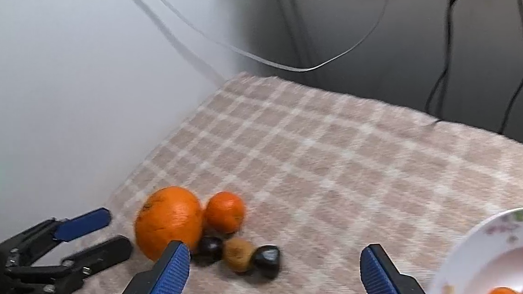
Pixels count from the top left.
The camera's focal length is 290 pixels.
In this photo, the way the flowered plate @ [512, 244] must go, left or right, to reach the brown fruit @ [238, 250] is left.
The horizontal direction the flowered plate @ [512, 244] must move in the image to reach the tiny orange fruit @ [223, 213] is left.
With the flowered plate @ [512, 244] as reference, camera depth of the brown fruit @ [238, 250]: farther.
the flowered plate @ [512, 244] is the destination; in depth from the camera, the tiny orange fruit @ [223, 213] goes closer
